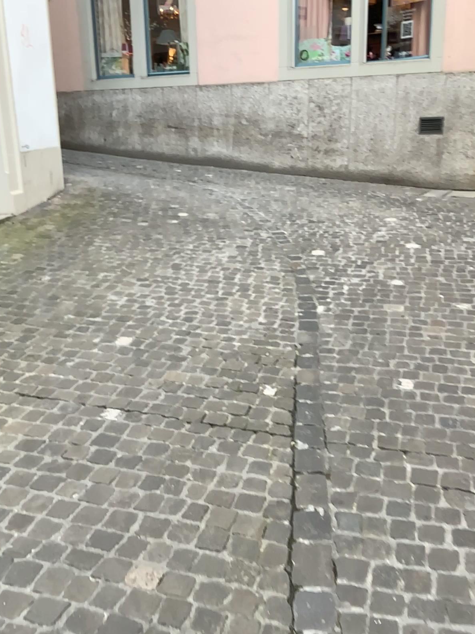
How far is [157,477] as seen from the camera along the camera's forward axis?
2400 millimetres

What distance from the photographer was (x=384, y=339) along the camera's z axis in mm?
3540

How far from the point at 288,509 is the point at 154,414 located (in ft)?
2.80

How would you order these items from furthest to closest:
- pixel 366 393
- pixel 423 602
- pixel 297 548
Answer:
pixel 366 393 → pixel 297 548 → pixel 423 602

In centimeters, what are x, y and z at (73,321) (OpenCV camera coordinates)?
(-97, 3, 383)

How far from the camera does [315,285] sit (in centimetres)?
435

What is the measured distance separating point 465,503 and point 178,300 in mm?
2381

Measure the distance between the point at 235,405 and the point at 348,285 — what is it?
5.69 feet

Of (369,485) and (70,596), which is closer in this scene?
(70,596)

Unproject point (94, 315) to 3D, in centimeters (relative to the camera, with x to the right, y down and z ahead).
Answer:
(-87, -1, 391)

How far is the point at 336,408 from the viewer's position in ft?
9.38

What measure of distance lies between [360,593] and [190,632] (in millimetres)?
504

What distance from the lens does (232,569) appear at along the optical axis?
6.45 feet

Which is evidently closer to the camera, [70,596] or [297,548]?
[70,596]

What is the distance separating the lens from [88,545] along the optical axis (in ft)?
6.74

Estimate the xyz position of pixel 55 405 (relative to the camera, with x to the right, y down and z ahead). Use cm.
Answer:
(-82, 40, 290)

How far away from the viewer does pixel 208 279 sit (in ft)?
14.7

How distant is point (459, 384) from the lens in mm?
3019

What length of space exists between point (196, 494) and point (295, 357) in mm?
1226

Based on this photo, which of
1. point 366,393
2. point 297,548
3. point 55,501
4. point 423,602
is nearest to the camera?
point 423,602

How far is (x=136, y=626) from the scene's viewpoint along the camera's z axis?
69.4 inches

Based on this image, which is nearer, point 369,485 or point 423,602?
point 423,602

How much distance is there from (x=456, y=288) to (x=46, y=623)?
330 cm
